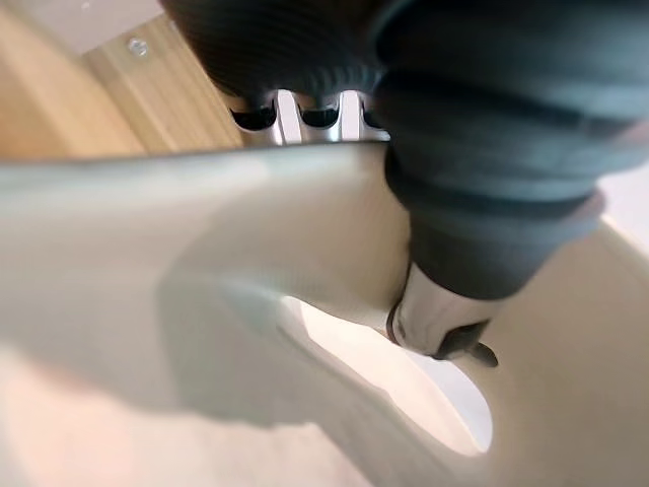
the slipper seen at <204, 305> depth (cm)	10.8
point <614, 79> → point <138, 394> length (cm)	17.6
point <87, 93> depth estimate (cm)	11.4
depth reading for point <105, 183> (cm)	8.0
